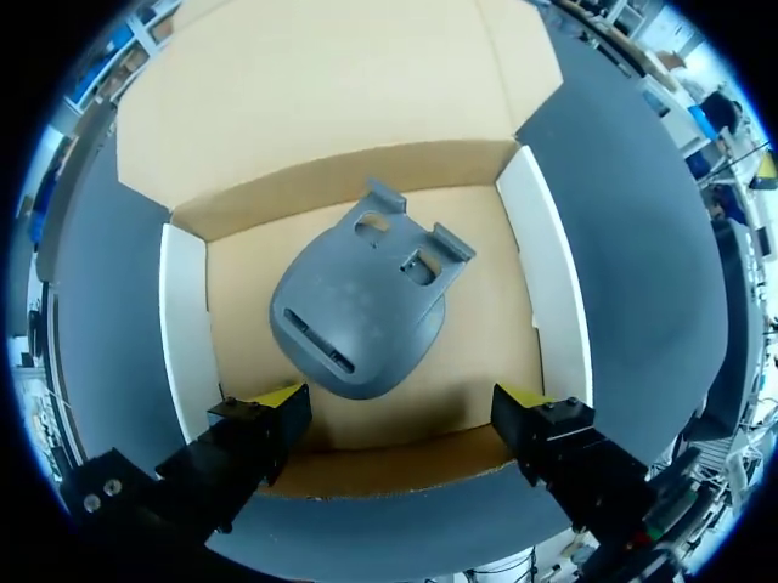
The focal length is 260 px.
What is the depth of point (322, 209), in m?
0.139
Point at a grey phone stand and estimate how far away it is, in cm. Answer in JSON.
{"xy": [364, 305], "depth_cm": 11.7}
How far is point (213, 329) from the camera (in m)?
0.129
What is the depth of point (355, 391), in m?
0.120
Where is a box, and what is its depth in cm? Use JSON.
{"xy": [554, 293], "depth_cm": 11.5}
